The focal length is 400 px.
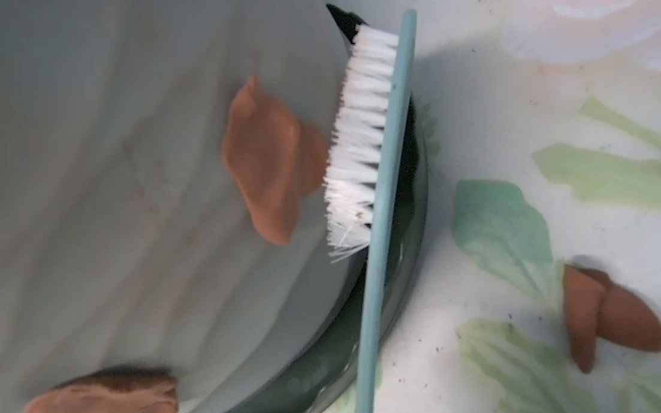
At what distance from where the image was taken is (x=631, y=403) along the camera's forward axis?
0.110 metres

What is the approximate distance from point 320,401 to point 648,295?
0.113m

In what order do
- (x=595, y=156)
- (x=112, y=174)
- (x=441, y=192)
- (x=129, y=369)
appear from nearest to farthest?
1. (x=112, y=174)
2. (x=129, y=369)
3. (x=595, y=156)
4. (x=441, y=192)

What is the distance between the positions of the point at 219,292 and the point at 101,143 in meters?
0.049

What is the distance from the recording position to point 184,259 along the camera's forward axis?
10.4 cm

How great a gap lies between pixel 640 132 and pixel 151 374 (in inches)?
6.72

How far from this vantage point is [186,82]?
3.61 inches

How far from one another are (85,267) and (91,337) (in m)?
0.019

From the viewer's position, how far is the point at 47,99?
2.92 inches

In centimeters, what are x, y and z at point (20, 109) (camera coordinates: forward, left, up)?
(7.2, 5.2, 1.5)

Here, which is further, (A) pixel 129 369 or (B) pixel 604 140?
(B) pixel 604 140

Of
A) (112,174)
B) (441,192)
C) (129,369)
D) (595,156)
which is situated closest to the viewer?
(112,174)

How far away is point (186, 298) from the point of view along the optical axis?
0.354ft

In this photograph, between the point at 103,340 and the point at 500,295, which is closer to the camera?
the point at 103,340

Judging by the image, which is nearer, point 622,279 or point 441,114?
point 622,279

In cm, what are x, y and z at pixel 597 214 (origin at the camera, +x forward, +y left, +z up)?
(13.3, -9.1, -0.3)

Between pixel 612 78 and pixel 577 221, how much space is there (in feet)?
0.174

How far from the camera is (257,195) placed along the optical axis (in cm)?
11.0

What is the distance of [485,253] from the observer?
149 millimetres

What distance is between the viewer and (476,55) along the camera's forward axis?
0.602 ft

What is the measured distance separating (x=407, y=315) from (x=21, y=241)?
124 mm

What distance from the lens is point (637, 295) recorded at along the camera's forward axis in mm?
119

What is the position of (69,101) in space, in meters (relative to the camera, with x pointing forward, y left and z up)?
(0.077, 0.047, 0.017)
